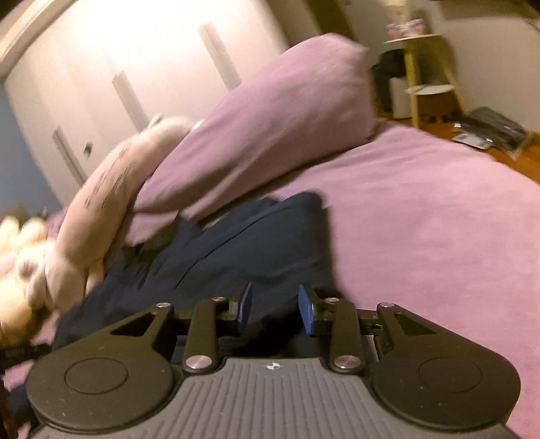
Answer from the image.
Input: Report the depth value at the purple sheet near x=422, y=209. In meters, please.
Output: 0.252 m from the camera.
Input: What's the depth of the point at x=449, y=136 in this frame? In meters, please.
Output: Maybe 1.360 m.
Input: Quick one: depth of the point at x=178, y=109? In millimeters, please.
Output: Depth: 1734 mm.
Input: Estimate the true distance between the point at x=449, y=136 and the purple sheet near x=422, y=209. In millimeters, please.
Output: About 1641 mm.
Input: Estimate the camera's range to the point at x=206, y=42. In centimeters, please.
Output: Its depth is about 148.1 cm.
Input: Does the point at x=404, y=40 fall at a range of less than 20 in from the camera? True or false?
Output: false
